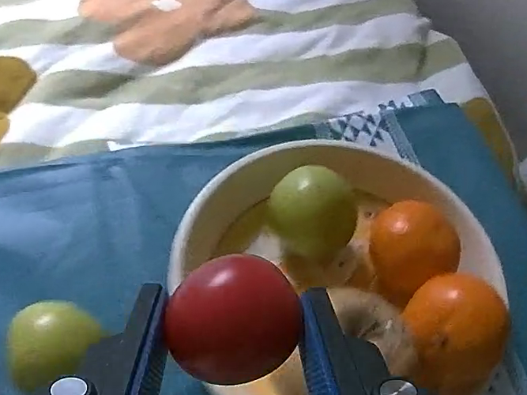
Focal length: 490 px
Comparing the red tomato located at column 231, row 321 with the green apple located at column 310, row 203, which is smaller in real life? the red tomato
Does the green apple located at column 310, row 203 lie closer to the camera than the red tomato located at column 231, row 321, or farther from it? farther
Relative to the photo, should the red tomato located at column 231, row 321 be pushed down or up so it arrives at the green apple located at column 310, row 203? up
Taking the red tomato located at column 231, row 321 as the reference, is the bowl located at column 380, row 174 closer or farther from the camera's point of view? farther
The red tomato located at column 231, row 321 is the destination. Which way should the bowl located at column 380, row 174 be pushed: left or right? left
